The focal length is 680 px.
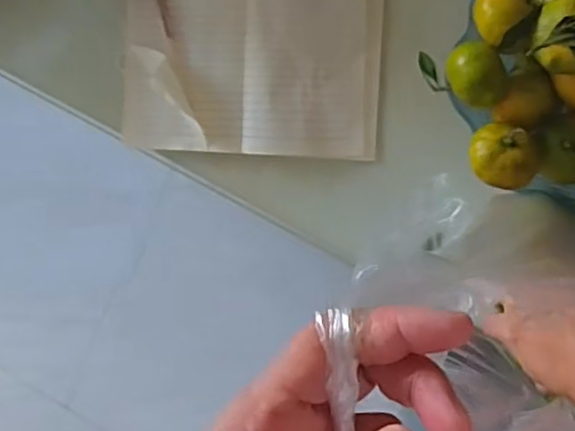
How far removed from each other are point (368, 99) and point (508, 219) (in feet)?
0.599

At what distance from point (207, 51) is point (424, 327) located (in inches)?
20.11

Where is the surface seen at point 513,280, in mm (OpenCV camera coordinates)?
(177, 51, 519)

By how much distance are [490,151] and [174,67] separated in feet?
1.095

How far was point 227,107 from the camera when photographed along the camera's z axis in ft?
2.202

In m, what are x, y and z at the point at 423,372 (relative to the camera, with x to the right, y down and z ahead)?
(0.044, 0.050, 0.219)

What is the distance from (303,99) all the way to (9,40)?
1.236 feet

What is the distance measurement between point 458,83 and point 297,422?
0.355 metres

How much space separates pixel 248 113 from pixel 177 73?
0.085 m

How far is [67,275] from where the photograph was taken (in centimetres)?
137.7

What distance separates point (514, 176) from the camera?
1.656 feet

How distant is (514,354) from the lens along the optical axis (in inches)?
20.38

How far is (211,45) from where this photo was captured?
66.9cm

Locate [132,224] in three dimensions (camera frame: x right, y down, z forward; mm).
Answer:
(-275, 13, 1311)

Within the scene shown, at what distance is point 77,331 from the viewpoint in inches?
55.55

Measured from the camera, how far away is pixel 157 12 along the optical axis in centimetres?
68.4

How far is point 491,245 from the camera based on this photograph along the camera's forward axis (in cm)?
53.4

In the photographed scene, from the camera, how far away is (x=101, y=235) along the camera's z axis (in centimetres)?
134.6
